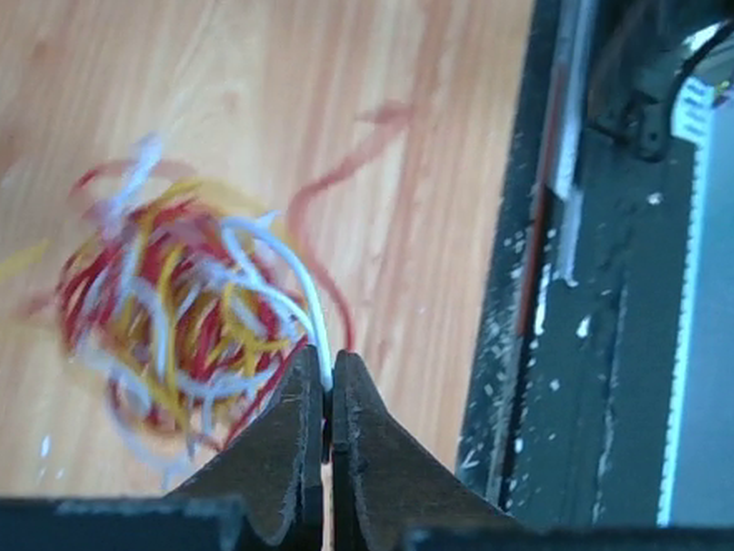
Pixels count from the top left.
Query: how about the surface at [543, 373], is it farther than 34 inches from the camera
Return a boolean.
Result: False
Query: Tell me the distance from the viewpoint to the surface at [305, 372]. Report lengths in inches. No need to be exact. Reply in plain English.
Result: The surface at [305, 372] has a depth from the camera of 5 inches.
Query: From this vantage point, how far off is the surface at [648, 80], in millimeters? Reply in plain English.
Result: The surface at [648, 80] is at a depth of 481 millimeters.
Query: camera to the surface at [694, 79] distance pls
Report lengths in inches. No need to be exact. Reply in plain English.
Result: The depth of the surface at [694, 79] is 21 inches.
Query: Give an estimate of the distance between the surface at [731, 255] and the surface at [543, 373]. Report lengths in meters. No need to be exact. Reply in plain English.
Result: The direct distance between the surface at [731, 255] and the surface at [543, 373] works out to 0.19 meters.
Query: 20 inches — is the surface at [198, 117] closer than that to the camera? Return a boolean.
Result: True
